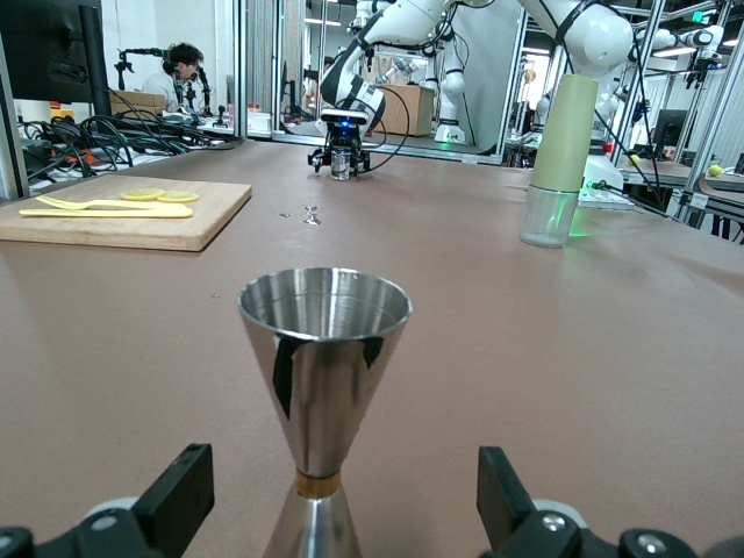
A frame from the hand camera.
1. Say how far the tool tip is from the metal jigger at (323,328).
5.5 cm.
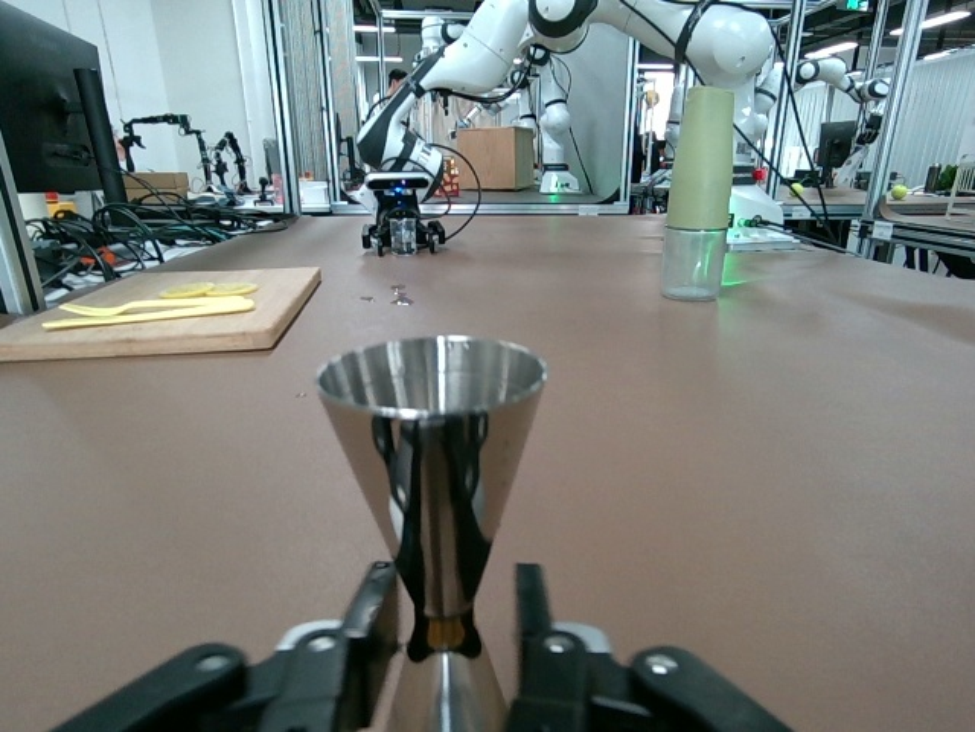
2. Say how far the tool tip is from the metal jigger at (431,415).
7.9 cm.
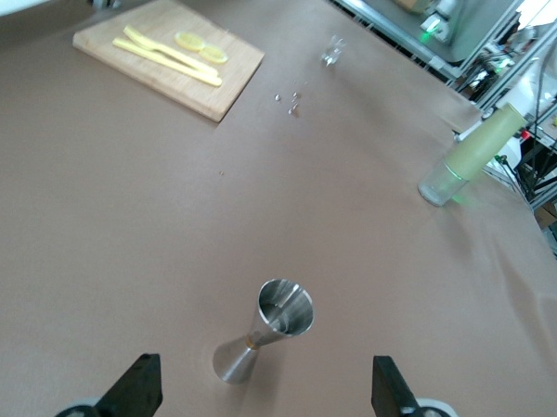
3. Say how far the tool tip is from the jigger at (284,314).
12.9 cm.
